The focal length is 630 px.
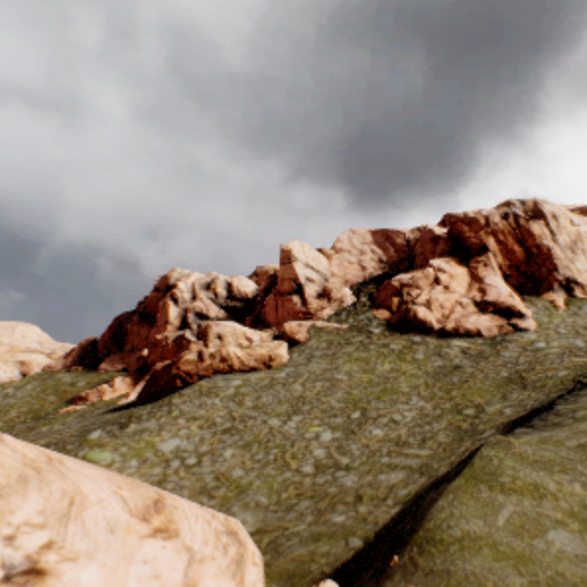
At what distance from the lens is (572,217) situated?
63.1 meters

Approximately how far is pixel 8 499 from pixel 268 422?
1099 inches

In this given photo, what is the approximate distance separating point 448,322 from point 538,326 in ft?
25.3

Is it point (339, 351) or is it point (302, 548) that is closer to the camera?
point (302, 548)

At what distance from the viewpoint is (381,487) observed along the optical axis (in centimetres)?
2895

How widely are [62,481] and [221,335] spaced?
44591mm

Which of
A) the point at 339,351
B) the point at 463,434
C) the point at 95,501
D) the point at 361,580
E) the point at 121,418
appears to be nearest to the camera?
the point at 95,501

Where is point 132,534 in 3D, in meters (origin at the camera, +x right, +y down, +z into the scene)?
(-3.29, 5.17, 13.93)

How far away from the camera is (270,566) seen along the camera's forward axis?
78.2ft

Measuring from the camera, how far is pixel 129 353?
229ft

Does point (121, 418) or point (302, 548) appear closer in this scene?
point (302, 548)

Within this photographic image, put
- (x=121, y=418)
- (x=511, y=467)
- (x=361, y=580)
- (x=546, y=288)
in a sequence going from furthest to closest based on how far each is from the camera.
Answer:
(x=546, y=288) → (x=121, y=418) → (x=511, y=467) → (x=361, y=580)

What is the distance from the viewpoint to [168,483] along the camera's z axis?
3343cm

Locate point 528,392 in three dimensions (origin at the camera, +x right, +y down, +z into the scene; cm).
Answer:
(1416, 605, 3585)

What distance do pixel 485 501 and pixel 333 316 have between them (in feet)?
137

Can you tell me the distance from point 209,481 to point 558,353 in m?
26.1

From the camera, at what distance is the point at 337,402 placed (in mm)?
41312

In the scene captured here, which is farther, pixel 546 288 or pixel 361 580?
pixel 546 288

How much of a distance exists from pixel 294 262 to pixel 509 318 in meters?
22.8

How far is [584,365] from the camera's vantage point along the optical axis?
1511 inches

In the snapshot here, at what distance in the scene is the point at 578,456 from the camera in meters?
19.7

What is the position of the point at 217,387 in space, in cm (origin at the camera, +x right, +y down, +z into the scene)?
(-491, 662, 4474)

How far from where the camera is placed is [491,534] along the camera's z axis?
1628cm
